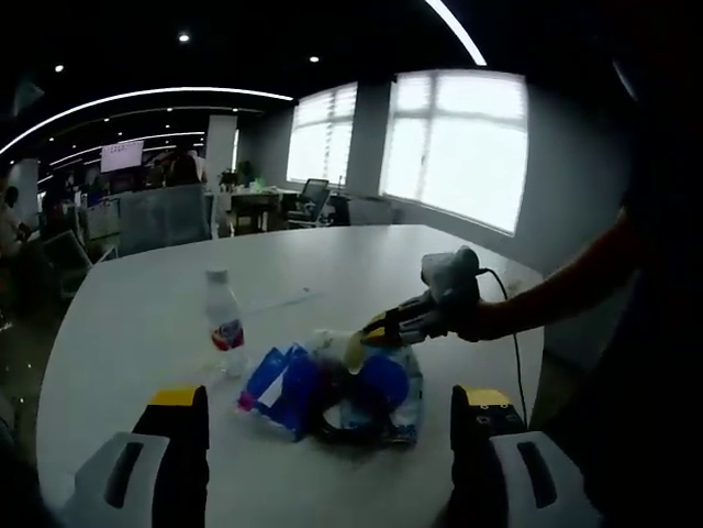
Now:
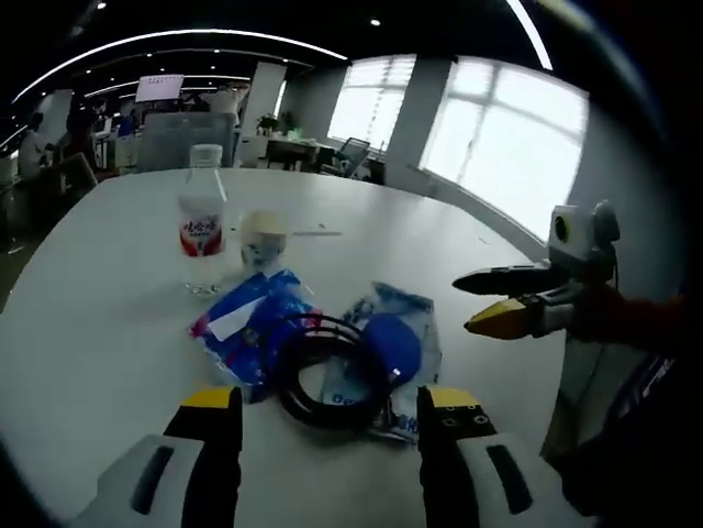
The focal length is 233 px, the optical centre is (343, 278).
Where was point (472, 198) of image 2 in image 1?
[435, 211]
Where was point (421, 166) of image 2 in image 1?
[380, 192]
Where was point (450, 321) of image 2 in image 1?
[427, 347]
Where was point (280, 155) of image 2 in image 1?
[246, 209]
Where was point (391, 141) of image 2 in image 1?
[348, 174]
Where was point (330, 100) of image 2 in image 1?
[283, 143]
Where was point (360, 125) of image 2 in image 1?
[316, 164]
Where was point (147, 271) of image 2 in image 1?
[177, 360]
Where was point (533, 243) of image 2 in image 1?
[501, 238]
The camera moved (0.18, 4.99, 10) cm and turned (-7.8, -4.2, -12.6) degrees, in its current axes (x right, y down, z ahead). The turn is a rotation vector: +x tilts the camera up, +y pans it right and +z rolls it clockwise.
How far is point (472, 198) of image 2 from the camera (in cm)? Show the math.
Match in image 1: (435, 211)
Lens distortion: too large to triangulate
Depth by eye ≈ 186.7 cm
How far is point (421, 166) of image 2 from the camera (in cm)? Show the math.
Match in image 1: (380, 192)
Lens distortion: too large to triangulate
Depth by eye ≈ 233.0 cm
